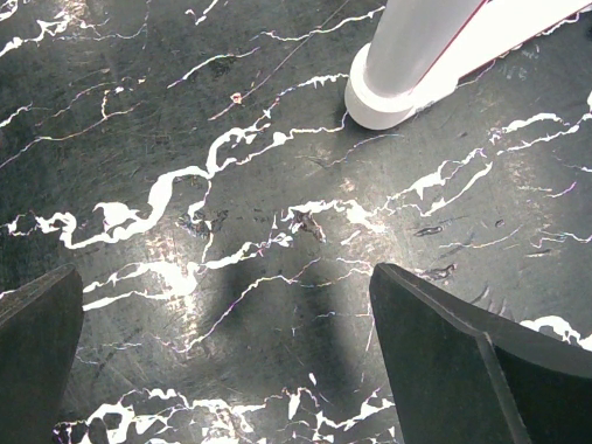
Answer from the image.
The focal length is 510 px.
Pixel (448, 12) sits 5.5 in from the camera.
Between pixel (211, 395) and pixel (448, 12), the distance is 8.2 in.
In this photo, of pixel (33, 442) and pixel (106, 63), the more distant one is pixel (106, 63).
The z-distance from the camera to pixel (367, 25) is 10.8 in.
The depth of pixel (164, 379) is 10.3 in.
The distance separating pixel (164, 379) and pixel (462, 124) is roughly 8.0 in.
The estimated depth of pixel (211, 395) from the camera is 10.3 in.
